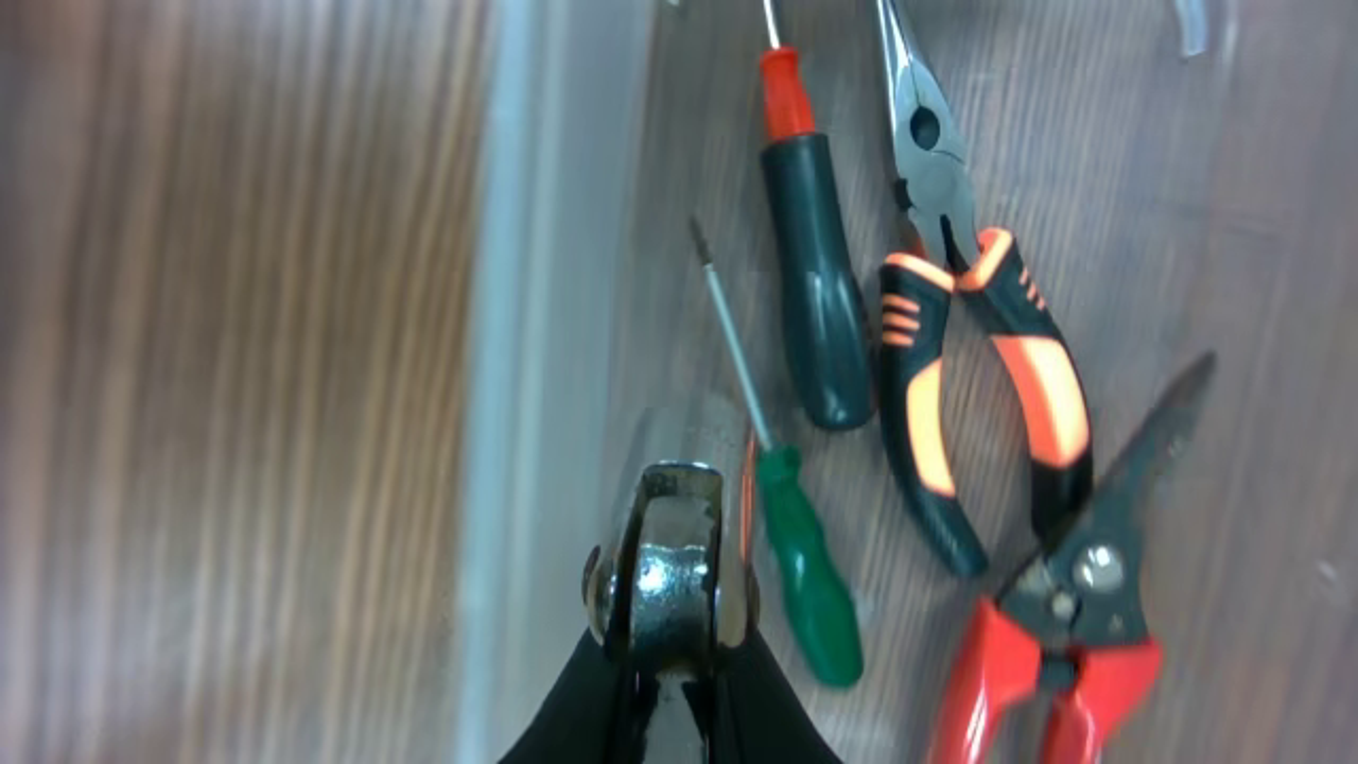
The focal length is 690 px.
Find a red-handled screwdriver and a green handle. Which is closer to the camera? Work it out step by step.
Red-handled screwdriver: at (822, 298), depth ≈ 17.8 cm
Green handle: at (817, 601), depth ≈ 19.9 cm
Comparison: 17.8 < 19.9
Answer: red-handled screwdriver
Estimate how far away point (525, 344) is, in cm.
19.9
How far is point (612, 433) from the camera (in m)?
0.20
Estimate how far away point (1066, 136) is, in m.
0.19
